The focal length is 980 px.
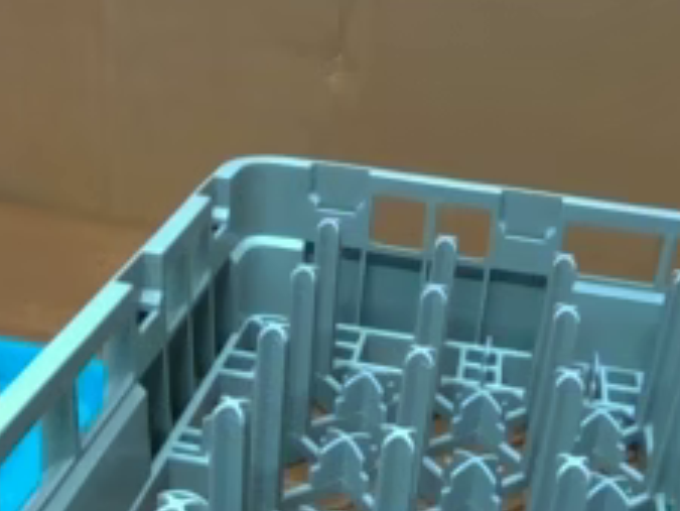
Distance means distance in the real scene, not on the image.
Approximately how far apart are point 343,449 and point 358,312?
133 millimetres

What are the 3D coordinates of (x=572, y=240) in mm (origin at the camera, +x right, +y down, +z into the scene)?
(125, -8, 523)

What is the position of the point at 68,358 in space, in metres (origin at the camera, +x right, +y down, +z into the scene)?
(-0.082, 0.031, 0.299)

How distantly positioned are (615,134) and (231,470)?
1.129ft

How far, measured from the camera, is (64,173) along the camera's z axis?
663 mm

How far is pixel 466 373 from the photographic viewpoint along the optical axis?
1.579ft

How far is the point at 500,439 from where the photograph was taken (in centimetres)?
42.3

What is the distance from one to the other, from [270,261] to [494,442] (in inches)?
5.81

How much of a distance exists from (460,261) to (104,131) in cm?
27.8

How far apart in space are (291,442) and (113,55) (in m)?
0.315

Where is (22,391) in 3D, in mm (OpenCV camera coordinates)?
(-89, 39, 279)

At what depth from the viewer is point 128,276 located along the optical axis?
354mm

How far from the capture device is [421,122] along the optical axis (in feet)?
1.924

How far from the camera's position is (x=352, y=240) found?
1.620ft

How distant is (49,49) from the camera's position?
632 mm

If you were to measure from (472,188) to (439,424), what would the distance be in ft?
0.372

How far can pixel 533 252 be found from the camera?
475 millimetres

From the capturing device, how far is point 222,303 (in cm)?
47.2
